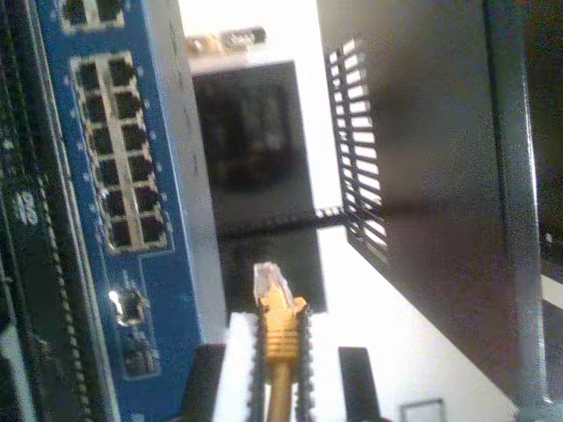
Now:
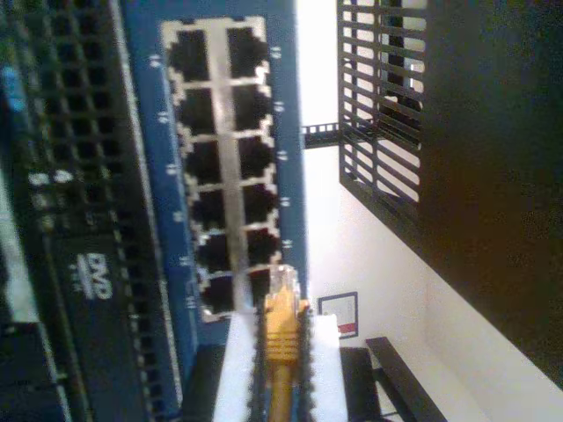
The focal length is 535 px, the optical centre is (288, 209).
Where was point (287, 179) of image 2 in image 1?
[158, 153]
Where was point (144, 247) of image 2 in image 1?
[57, 190]
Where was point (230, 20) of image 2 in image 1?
[110, 54]
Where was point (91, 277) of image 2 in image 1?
[24, 207]
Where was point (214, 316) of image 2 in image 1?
[116, 250]
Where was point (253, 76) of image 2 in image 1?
[128, 86]
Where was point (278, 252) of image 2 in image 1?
[157, 204]
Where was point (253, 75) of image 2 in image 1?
[128, 85]
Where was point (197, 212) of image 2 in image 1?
[99, 174]
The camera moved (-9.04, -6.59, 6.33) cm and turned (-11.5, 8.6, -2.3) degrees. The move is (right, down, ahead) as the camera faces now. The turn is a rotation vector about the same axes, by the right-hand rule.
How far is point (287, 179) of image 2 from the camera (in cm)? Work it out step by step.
Match in image 1: (158, 153)
Lens distortion: small
Corrected for the turn = (158, 153) rotated by (11.5, -8.6, 2.3) degrees = (66, 27)
Parallax in x = 66 - 287 = -221 px
Pixels from centre = 66 - 288 = -222 px
Depth = (focal length * move right - pixels from centre * move ahead) / parallax = (535 * (-9.04) - (-222) * 6.33) / (-221) = (-4836.4 - (-1405.26)) / (-221) = -3431.14 / (-221) = 15.5 cm
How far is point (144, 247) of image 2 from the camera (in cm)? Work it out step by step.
Match in image 1: (57, 190)
Lens distortion: small
Corrected for the turn = (57, 190) rotated by (11.5, -8.6, 2.3) degrees = (-52, 62)
Parallax in x = -52 - 144 = -196 px
Pixels from centre = -52 - 288 = -340 px
Depth = (focal length * move right - pixels from centre * move ahead) / parallax = (535 * (-9.04) - (-340) * 6.33) / (-196) = (-4836.4 - (-2152.2)) / (-196) = -2684.2 / (-196) = 13.7 cm
